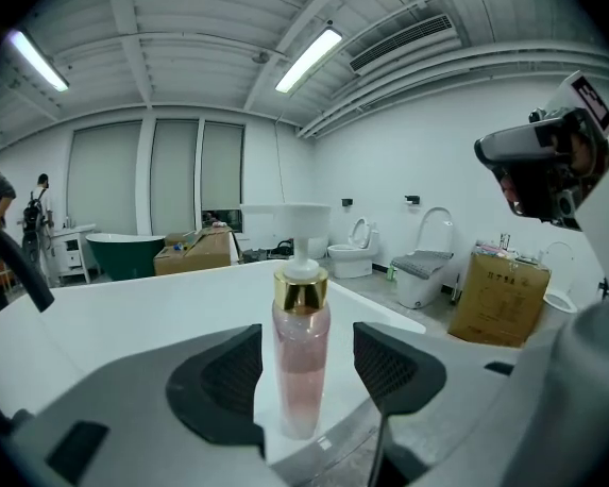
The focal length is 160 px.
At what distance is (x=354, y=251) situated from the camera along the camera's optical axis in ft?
6.669

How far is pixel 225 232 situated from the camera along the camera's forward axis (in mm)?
1546

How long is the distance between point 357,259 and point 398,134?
1939 mm

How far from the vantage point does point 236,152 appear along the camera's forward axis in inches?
109.43

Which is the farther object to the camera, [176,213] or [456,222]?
[176,213]

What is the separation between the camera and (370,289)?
1.818 metres

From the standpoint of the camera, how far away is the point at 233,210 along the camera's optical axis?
296.5cm

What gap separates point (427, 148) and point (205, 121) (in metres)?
3.656

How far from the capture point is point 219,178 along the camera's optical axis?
2.715 metres

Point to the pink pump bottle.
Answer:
(299, 358)

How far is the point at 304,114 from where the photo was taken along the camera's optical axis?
280.3cm

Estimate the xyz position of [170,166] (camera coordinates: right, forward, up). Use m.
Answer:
(-2.335, 2.196, 1.357)

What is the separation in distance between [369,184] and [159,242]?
3202 millimetres

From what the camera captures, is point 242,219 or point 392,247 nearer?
point 392,247

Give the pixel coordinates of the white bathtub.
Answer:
[127,318]

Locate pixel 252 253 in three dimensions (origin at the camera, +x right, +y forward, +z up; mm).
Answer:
(-695, 2085, -133)

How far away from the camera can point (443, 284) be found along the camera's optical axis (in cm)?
156.4

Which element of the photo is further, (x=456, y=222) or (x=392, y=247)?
(x=392, y=247)

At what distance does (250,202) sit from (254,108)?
180.9 cm
